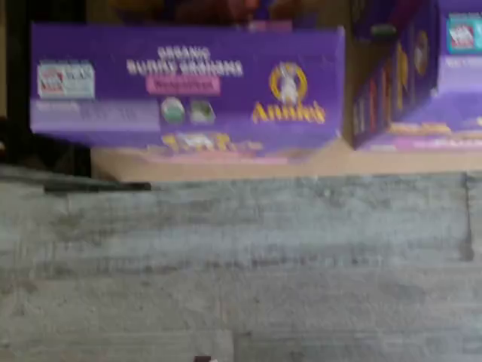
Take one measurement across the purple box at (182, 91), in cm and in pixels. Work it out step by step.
Physical size ≈ 13.5 cm
Edges: (32, 90), (343, 93)
Size in the image = sqrt((343 - 32)^2 + (93 - 90)^2) = 311 px
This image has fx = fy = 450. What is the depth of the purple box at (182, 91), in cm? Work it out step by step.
Distance = focal length * physical size / size in the image = 450 * 13.5 / 311 = 19.5 cm
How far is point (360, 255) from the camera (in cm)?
45.7
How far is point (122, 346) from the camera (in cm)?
46.7
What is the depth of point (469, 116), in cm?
23.6
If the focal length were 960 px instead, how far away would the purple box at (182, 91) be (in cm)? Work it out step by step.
Distance = focal length * physical size / size in the image = 960 * 13.5 / 311 = 41.7 cm
